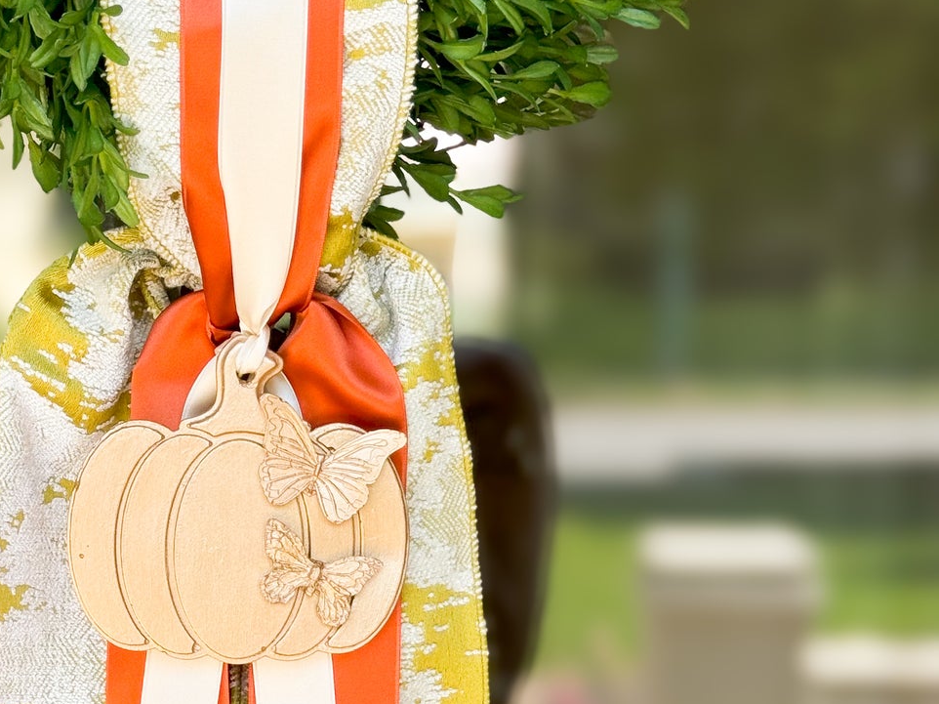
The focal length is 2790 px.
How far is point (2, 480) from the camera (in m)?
0.933
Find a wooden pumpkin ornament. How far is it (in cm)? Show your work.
Location: (238, 528)
Edges: (68, 539), (403, 517)
Size in the image = √((403 - 68)² + (539 - 517)²) = 336 px
Physical size ≈ 10.7 cm
Distance = focal length × physical size / size in the image = 2790 × 10.7 / 336 = 88.8 cm
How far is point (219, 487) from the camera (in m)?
0.880
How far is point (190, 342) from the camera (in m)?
0.911
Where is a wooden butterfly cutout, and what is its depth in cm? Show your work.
Location: (319, 462)
Edges: (265, 449), (375, 476)
Size in the image = √((375 - 265)² + (476 - 449)²) = 113 px
Physical size ≈ 3.6 cm
Distance = focal length × physical size / size in the image = 2790 × 3.6 / 113 = 88.9 cm
